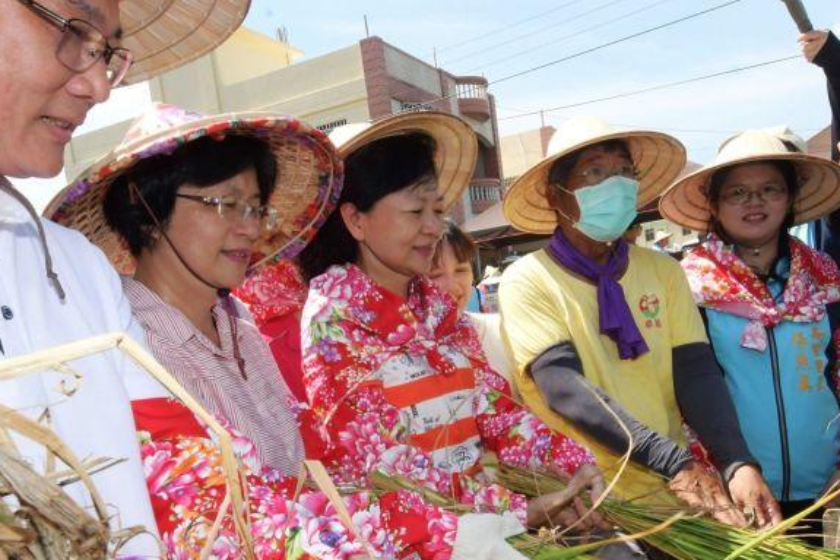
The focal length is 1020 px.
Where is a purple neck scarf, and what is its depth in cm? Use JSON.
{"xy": [606, 291], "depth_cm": 195.9}
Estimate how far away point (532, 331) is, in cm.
192.8
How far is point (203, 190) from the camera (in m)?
1.462
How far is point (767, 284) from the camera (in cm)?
211.6
